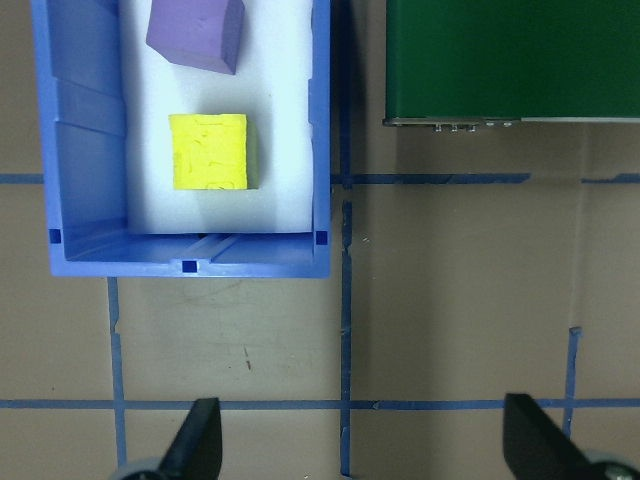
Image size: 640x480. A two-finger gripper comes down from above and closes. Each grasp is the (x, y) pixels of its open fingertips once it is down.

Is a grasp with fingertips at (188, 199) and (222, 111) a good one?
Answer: Yes

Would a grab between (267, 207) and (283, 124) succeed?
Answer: No

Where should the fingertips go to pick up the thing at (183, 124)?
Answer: [[170, 157], [261, 156]]

